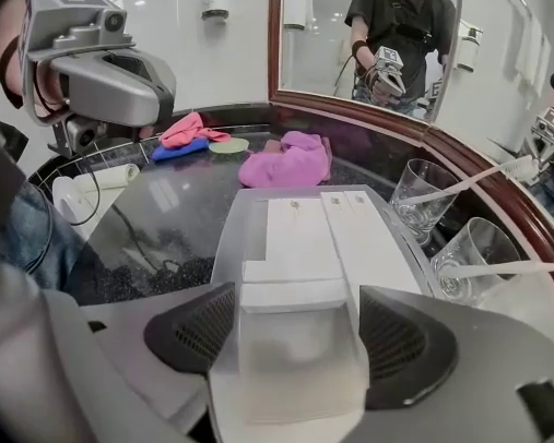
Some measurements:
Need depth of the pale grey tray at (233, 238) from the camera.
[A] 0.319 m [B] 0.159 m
[B] 0.159 m
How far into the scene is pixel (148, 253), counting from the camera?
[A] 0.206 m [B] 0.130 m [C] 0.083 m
[A] 0.206 m
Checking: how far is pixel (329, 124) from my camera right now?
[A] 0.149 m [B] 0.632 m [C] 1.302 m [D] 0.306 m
[D] 0.306 m
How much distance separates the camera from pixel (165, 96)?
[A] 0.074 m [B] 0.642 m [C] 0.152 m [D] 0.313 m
[A] 0.074 m
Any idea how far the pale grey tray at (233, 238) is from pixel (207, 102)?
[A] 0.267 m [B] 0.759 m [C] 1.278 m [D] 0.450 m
[D] 0.450 m
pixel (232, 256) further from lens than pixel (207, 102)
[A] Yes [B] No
[B] No
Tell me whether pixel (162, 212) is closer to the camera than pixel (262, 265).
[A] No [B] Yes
[A] No
